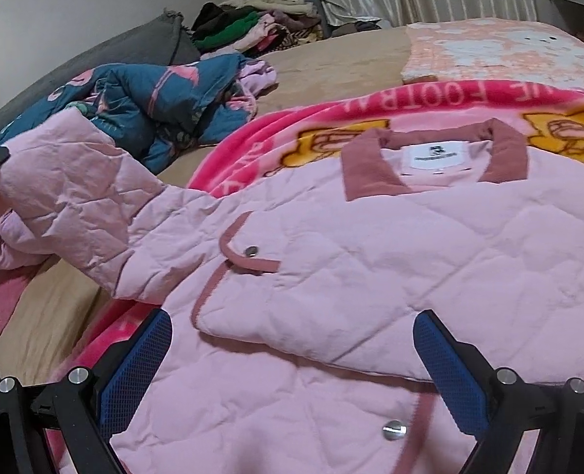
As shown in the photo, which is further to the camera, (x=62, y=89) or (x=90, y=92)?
(x=90, y=92)

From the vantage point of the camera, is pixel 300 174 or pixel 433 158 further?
pixel 300 174

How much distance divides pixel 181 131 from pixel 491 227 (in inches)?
31.15

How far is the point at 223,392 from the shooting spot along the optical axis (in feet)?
0.704

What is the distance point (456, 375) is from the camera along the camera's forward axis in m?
0.075

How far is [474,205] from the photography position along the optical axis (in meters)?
0.218

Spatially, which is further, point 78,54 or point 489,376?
point 78,54

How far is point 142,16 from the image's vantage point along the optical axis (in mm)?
1496

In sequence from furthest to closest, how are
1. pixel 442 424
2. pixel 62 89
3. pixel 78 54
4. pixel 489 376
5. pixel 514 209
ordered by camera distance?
pixel 78 54 → pixel 62 89 → pixel 514 209 → pixel 442 424 → pixel 489 376

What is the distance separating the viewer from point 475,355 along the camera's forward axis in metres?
0.076

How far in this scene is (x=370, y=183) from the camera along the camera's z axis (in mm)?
320

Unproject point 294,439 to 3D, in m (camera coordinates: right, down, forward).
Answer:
(0.002, 0.139, 0.170)

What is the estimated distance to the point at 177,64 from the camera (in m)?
1.595

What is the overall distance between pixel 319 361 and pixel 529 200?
219mm

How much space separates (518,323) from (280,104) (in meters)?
0.781

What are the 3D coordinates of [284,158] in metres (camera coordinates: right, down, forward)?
(-0.013, -0.135, 0.502)

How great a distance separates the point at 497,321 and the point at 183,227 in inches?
14.04

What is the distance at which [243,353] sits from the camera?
239 mm

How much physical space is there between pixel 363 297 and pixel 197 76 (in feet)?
2.526

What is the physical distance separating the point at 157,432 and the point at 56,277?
0.663 metres

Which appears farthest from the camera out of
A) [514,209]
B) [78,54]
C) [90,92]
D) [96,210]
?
[78,54]

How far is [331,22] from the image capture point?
78.63 inches

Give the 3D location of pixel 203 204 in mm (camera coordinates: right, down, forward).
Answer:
(-123, -46, 400)
